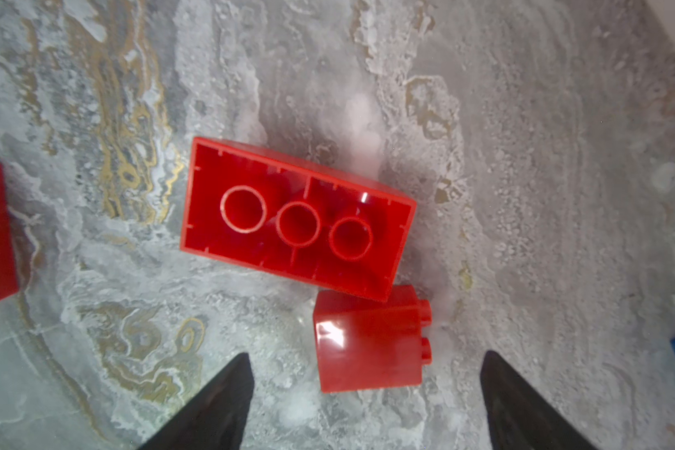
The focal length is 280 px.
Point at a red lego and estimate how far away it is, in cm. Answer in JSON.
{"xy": [295, 219], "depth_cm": 8.5}
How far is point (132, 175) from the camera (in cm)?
9.9
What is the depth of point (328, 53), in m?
0.091
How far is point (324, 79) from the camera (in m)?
0.093
